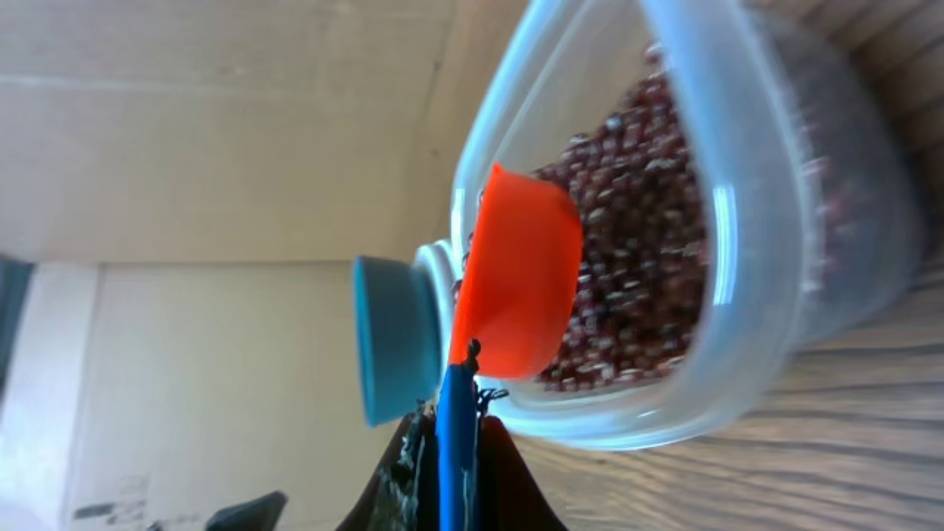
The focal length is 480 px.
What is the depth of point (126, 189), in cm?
76.6
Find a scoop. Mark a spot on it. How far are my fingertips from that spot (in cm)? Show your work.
Where the fingertips would meet: pixel (467, 439), depth: about 9.5 cm
Scoop: pixel (519, 282), depth: about 12.7 cm
Ahead = object depth - fingertip depth = 12.7 - 9.5 = 3.2 cm
Right of the fingertips: about 1.4 cm
Down from the fingertips: about -3.0 cm
Total distance = sqrt(ahead^2 + right^2 + down^2) = sqrt(3.2^2 + 1.4^2 + (-3.0)^2) = 4.6 cm
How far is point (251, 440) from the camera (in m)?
1.090
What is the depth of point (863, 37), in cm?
12.3
